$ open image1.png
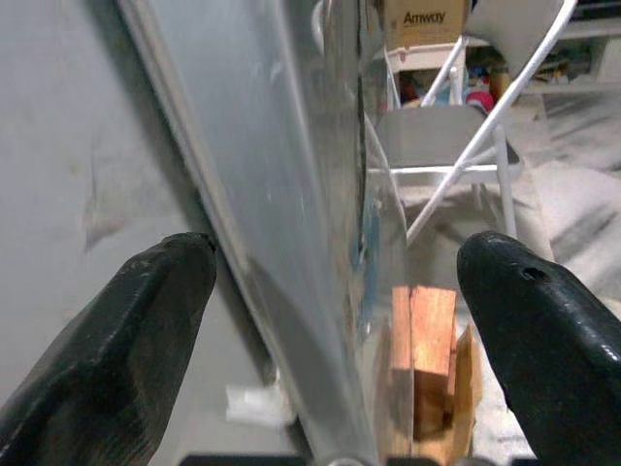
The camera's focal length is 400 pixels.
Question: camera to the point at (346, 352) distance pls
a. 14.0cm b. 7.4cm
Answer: a. 14.0cm

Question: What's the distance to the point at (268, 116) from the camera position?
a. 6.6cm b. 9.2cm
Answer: b. 9.2cm

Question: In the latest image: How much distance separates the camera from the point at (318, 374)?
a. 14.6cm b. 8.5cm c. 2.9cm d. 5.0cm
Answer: a. 14.6cm

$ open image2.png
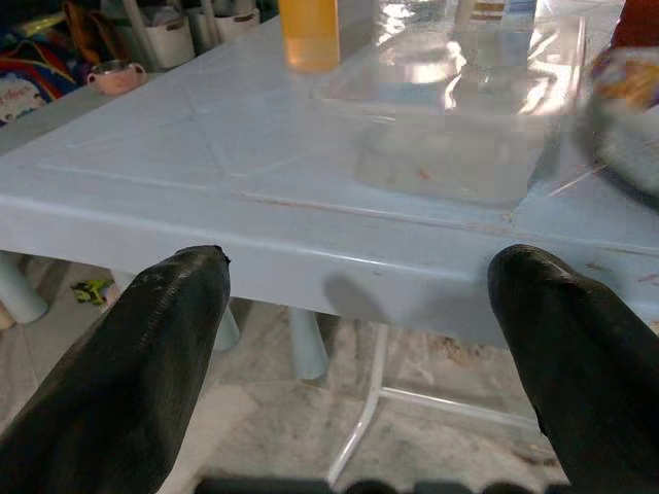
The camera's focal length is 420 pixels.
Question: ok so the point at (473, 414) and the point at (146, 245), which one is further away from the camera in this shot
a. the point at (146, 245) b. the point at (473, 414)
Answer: b. the point at (473, 414)

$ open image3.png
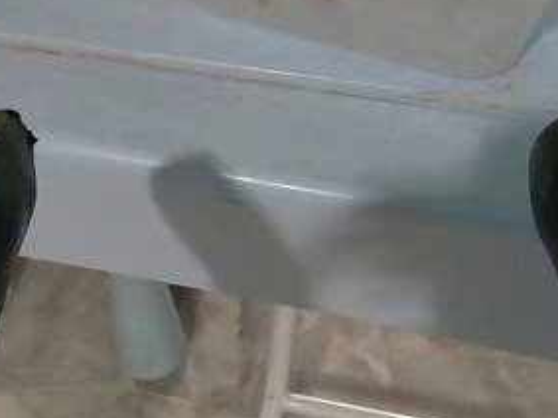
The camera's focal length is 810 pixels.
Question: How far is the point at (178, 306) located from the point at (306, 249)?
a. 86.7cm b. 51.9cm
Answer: a. 86.7cm

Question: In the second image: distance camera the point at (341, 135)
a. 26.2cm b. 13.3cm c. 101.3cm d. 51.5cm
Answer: a. 26.2cm

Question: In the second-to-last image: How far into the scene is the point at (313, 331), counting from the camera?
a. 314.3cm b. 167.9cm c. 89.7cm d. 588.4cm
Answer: c. 89.7cm

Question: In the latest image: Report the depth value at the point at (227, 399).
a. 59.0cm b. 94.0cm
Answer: b. 94.0cm

